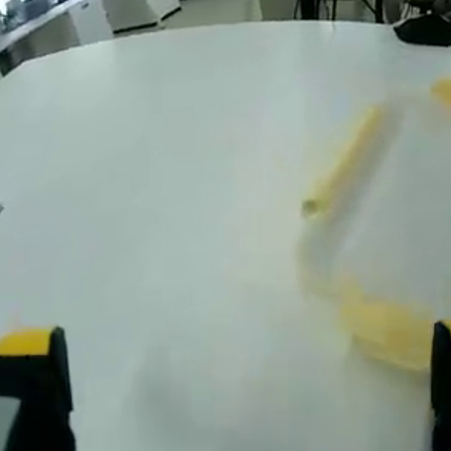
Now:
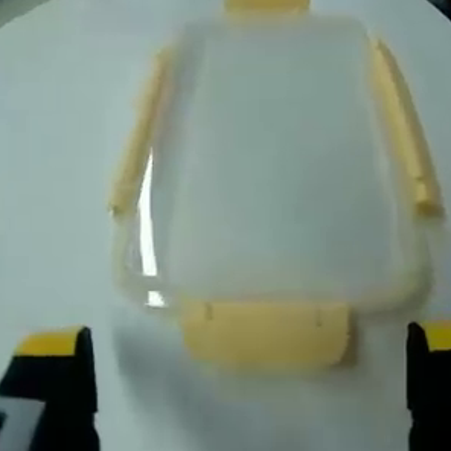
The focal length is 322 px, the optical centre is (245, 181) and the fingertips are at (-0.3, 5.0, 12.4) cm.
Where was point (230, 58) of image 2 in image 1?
[423, 133]
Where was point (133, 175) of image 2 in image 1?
[334, 185]
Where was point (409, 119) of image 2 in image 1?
out of view
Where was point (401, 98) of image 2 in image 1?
out of view
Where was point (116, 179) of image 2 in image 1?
[320, 182]
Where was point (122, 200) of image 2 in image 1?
[323, 198]
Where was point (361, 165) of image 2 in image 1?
out of view
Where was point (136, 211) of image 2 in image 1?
[325, 216]
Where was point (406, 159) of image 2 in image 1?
out of view
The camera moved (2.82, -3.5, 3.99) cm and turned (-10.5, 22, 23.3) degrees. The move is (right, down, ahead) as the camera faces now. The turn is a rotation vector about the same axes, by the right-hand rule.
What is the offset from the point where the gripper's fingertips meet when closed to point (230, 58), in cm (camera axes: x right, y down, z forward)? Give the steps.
In image 1: (423, 133)
Lens distortion: too large to triangulate
Depth by eye ≈ 20.8 cm
Right of the camera ≈ -1.0 cm
Down from the camera ≈ -8.4 cm
From the fingertips = (right, down, depth) − fingertips = (-1.0, -8.4, 20.8) − (-0.3, 5.0, 12.4) = (-0.7, -13.4, 8.4) cm
Between the fingers? no
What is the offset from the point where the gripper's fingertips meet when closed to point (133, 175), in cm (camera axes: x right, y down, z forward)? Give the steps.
In image 1: (334, 185)
Lens distortion: too large to triangulate
Depth by eye ≈ 16.3 cm
Right of the camera ≈ -5.9 cm
Down from the camera ≈ -0.3 cm
From the fingertips = (right, down, depth) − fingertips = (-5.9, -0.3, 16.3) − (-0.3, 5.0, 12.4) = (-5.6, -5.3, 3.9) cm
Between the fingers? no
